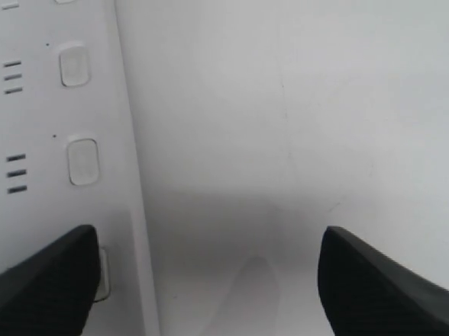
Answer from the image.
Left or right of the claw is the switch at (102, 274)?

left

